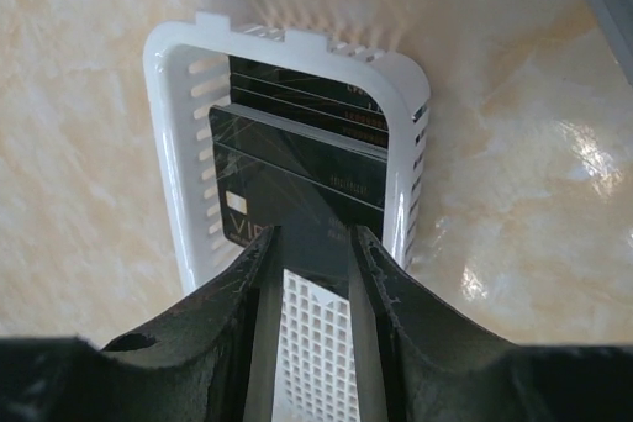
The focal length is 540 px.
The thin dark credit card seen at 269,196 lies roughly 7.5 cm from the fingertips.
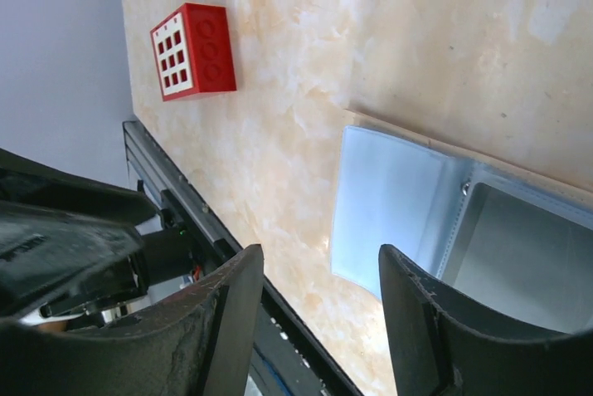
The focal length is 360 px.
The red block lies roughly 20.9 cm from the fingertips.
